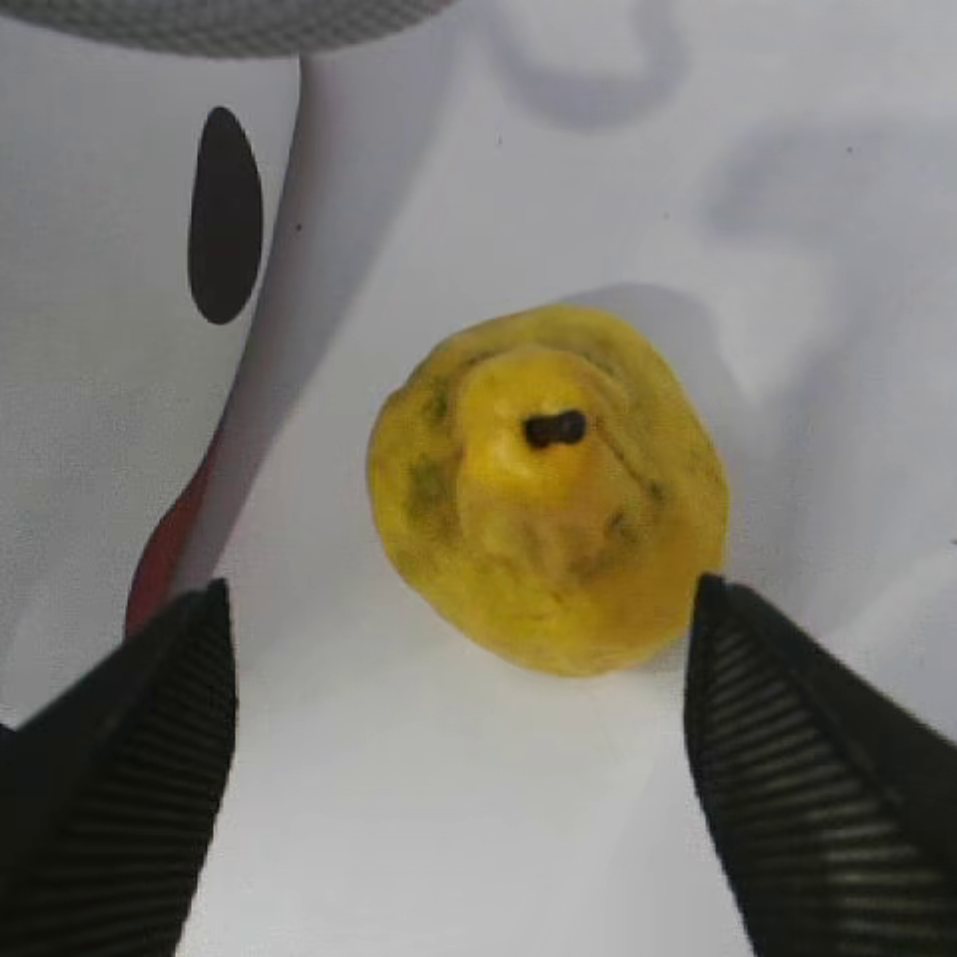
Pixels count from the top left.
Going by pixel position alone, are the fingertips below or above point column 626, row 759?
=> Above
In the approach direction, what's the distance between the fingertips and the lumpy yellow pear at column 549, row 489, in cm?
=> 2.8 cm
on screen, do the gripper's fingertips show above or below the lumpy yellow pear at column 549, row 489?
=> Below
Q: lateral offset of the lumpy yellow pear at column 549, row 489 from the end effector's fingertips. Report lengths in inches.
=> Right by 0.6 in
